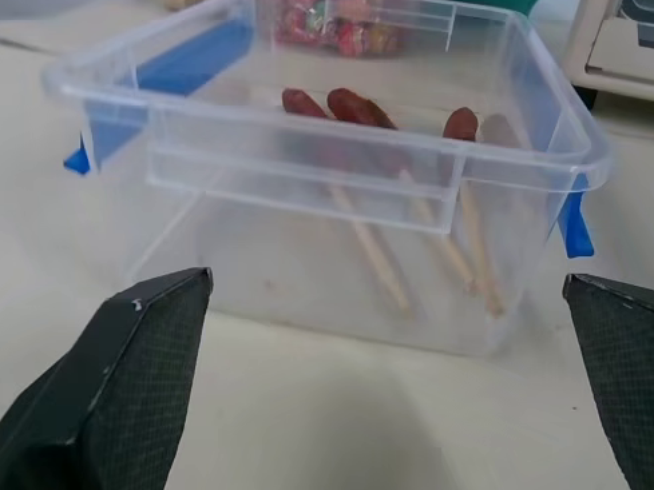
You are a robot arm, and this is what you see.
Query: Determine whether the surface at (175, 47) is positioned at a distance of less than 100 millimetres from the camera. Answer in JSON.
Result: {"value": false}
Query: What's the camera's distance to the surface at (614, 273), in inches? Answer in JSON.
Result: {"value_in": 7}
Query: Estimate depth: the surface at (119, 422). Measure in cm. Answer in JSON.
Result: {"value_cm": 7}
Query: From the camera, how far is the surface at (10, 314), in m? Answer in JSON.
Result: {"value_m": 0.15}
